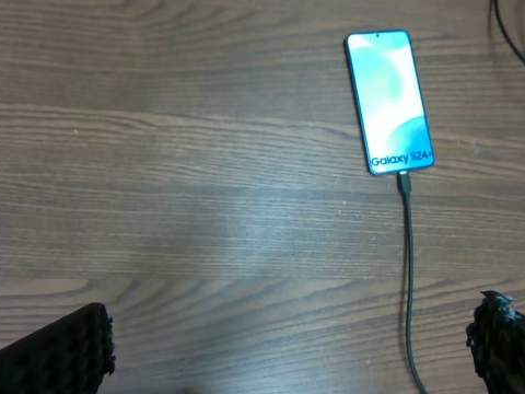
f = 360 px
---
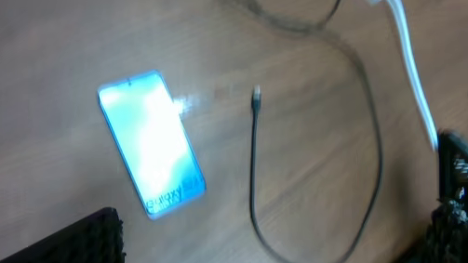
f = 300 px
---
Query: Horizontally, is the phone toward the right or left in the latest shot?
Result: Left.
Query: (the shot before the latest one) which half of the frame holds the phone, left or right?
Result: Right.
